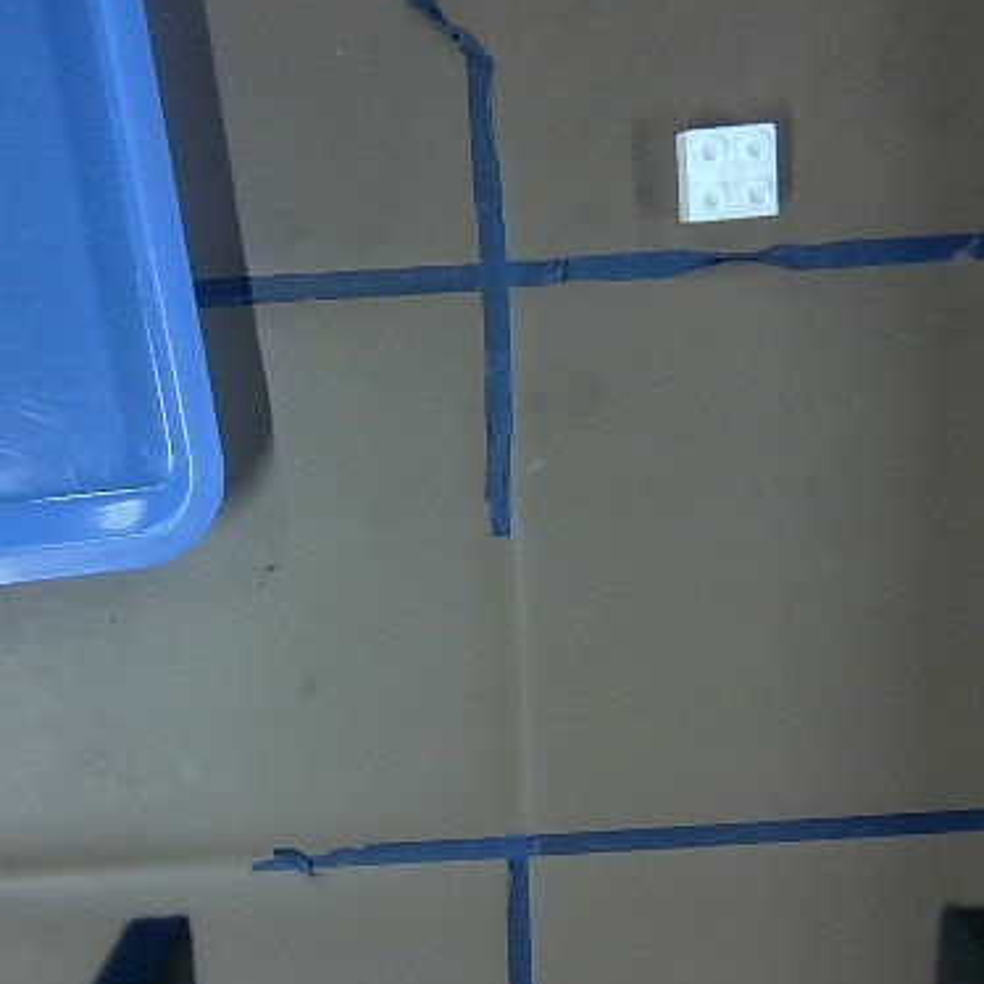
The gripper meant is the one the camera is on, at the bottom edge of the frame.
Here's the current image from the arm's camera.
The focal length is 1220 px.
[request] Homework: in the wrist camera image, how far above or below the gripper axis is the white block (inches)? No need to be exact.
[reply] up by 6
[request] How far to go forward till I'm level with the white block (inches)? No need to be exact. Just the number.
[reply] 11
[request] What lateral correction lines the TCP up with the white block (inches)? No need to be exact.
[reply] right by 3
